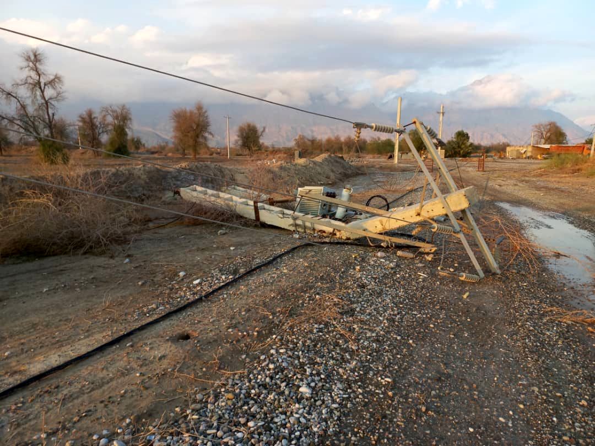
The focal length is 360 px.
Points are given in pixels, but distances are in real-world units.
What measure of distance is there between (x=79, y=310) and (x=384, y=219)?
5.19 metres

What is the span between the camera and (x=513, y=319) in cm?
486

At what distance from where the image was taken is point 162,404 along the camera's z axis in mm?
3133

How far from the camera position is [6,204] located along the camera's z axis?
8484 mm

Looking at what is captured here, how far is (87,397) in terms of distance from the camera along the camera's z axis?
324 centimetres

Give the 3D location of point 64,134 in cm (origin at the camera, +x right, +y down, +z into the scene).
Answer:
(-2493, -953, 3903)

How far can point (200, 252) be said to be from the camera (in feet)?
24.9

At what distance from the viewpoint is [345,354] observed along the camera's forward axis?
3.89m

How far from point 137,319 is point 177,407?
197 centimetres

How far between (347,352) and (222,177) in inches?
582

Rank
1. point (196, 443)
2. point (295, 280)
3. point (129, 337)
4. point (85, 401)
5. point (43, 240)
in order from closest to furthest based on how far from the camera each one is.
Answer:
point (196, 443) → point (85, 401) → point (129, 337) → point (295, 280) → point (43, 240)

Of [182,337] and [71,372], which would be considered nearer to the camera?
[71,372]

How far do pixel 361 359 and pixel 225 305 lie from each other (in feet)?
6.86

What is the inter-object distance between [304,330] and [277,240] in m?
4.13

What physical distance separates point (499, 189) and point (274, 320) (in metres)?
19.0

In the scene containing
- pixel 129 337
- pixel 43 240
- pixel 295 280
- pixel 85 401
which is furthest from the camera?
pixel 43 240

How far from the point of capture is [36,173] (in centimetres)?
975

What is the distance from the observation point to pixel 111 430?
2.86 m

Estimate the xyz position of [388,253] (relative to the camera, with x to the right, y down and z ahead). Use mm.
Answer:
(1792, 594, 7207)

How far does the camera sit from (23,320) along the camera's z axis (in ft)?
15.5

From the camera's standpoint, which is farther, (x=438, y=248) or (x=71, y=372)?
(x=438, y=248)

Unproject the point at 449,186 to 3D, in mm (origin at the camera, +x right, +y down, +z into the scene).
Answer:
(2453, -590, 5867)

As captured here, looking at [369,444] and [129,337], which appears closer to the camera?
[369,444]
